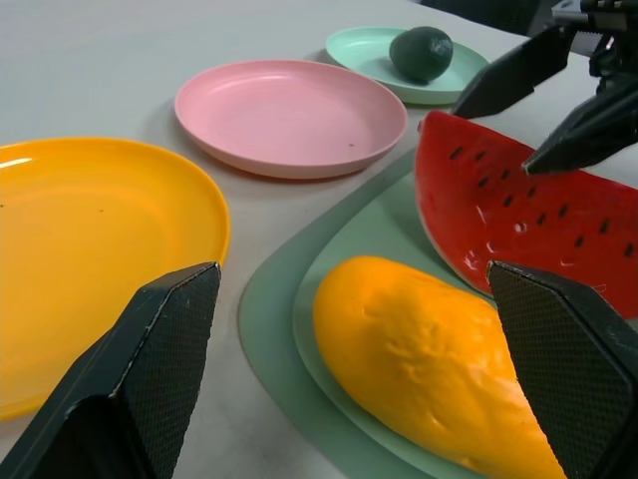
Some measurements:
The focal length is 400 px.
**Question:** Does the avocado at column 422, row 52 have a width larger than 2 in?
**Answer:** yep

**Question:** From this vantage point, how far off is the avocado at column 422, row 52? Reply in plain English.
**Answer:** 16.2 in.

